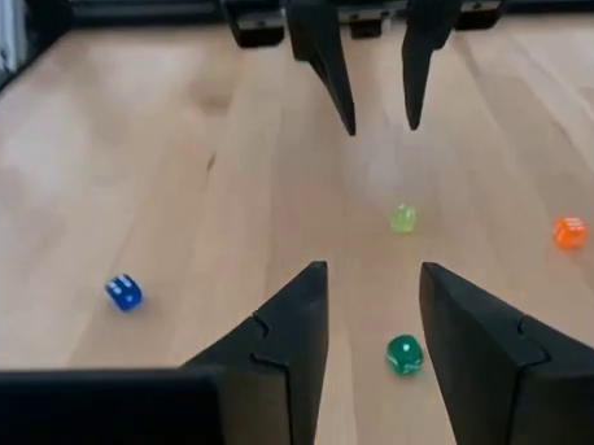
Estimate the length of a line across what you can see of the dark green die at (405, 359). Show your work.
Actual span: about 2.0 cm
Endpoints: (405, 334), (405, 375)
Span in the image = 375 - 334 = 41 px
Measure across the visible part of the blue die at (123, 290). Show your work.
Actual span: about 2.1 cm
Endpoints: (114, 277), (136, 308)
Span in the image = sqrt((136 - 114)^2 + (308 - 277)^2) = 38 px
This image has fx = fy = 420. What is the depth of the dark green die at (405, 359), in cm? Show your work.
Depth = focal length * actual span / span in the image = 420 * 2.0 / 41 = 20.5 cm
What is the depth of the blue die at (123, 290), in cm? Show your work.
Depth = focal length * actual span / span in the image = 420 * 2.1 / 38 = 23.2 cm
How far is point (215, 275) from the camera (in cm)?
25.1
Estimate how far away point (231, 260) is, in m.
0.260
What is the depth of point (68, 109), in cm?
39.5
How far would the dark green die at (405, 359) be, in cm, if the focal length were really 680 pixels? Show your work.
Depth = focal length * actual span / span in the image = 680 * 2.0 / 41 = 33.2 cm
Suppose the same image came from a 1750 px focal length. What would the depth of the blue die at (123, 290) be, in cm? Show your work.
Depth = focal length * actual span / span in the image = 1750 * 2.1 / 38 = 96.7 cm
